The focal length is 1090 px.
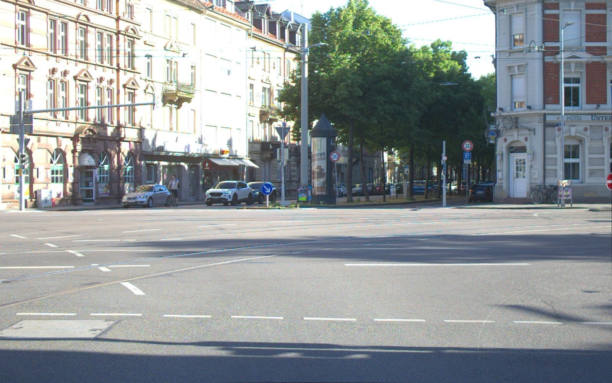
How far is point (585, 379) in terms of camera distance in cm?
815

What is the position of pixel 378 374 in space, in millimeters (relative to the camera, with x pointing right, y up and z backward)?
(556, -1381, -8125)

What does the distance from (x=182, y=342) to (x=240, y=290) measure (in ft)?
13.0

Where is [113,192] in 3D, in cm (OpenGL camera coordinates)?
(-1257, -36, -7217)

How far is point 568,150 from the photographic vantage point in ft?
189

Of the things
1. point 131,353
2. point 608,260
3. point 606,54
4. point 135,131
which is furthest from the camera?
point 135,131

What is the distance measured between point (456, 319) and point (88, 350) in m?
3.96

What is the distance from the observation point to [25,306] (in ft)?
38.2

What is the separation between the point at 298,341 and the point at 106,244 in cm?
1225

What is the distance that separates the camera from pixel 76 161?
67134 millimetres

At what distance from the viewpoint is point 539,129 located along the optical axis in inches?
2279

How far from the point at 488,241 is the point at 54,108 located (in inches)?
1577

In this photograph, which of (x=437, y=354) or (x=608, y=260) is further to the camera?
(x=608, y=260)

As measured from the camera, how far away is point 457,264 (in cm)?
1729

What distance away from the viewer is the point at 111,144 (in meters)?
71.2

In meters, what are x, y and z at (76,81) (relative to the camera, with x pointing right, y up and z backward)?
(-14.02, 6.46, -67.12)

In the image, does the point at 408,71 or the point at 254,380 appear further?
the point at 408,71

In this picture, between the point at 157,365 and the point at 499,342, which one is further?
the point at 499,342

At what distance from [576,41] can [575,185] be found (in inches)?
363

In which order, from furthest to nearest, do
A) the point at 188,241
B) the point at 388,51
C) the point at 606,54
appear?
the point at 388,51
the point at 606,54
the point at 188,241

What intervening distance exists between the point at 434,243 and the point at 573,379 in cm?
1371

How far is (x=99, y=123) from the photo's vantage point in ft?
226

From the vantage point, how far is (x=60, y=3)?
65.0 meters
